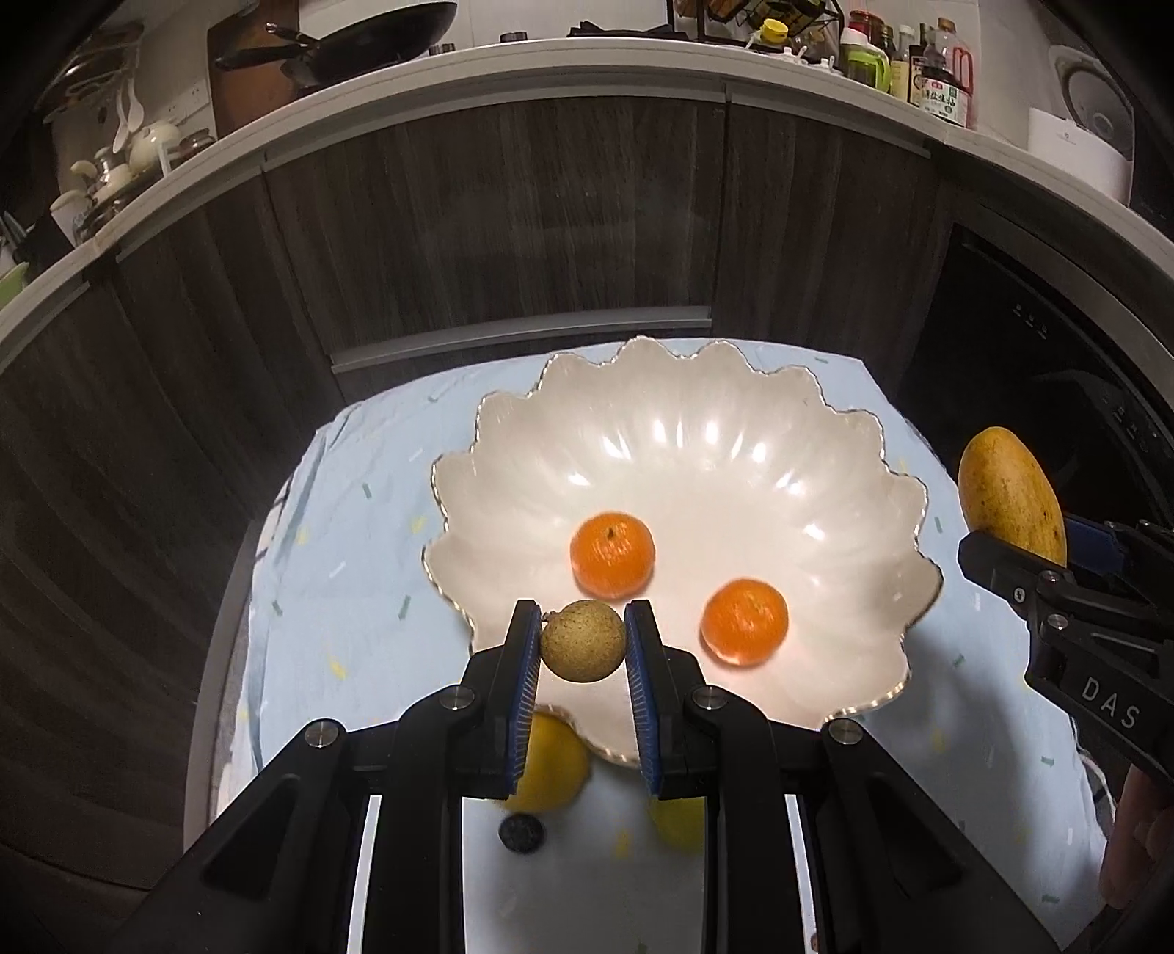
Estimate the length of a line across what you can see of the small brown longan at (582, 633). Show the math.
Physical size ≈ 2.1 cm
Edges: (582, 599), (582, 683)
Size in pixels = 683 - 599 = 84 px
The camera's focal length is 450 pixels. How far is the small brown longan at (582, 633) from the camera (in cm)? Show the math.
Distance from the camera = focal length · physical size / size in pixels = 450 · 2.1 / 84 = 11.2 cm
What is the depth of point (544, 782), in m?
0.158
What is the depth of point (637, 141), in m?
0.410
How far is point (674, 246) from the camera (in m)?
0.526
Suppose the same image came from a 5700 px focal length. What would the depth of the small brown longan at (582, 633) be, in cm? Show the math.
Distance from the camera = focal length · physical size / size in pixels = 5700 · 2.1 / 84 = 142.5 cm
